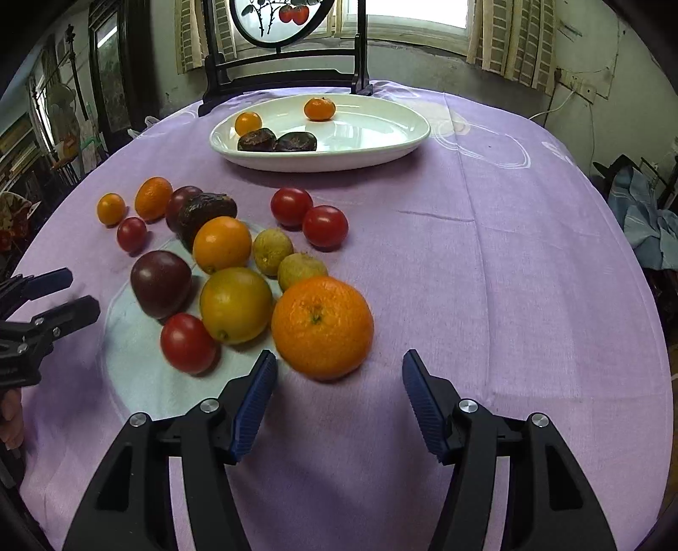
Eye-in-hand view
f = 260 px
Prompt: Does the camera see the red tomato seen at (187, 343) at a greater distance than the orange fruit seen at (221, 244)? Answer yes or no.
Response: no

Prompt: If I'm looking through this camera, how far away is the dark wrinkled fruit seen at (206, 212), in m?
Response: I'd estimate 0.147 metres.

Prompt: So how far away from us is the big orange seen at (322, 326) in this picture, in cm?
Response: I'd estimate 9.8 centimetres.

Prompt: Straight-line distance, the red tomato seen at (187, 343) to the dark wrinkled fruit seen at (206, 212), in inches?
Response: Roughly 3.4 inches.

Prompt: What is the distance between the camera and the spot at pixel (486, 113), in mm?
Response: Around 360 millimetres.

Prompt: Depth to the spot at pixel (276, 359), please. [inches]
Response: 5.0 inches.

